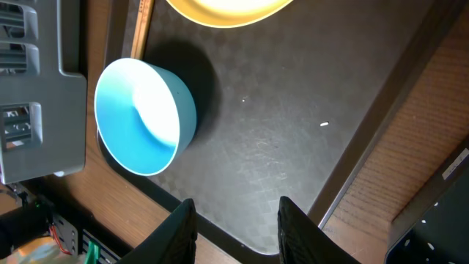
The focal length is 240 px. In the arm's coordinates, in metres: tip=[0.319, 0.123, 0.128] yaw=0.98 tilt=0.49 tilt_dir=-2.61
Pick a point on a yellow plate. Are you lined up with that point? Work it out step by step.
Yellow plate: at (214, 13)
Where the gripper would land: (298, 139)
Offset right in the picture: about -0.082 m
Offset up in the picture: about 0.112 m
Picture right, in the arm's axes = (cos(yaw), sin(yaw)) = (cos(0.98), sin(0.98)) = (0.557, 0.830)
Picture up, in the arm's axes = (-sin(yaw), cos(yaw)) = (-0.830, 0.557)
Move = offset right * picture right + offset up * picture up = -0.082 * (0.557, 0.830) + 0.112 * (-0.830, 0.557) = (-0.139, -0.006) m
Goal = tip + move = (0.319, 0.123) + (-0.139, -0.006) = (0.180, 0.117) m
Distance to move = sqrt((-0.139)^2 + (-0.006)^2) = 0.139 m
Lined up (within 0.02 m)? 0.139 >= 0.02, so no
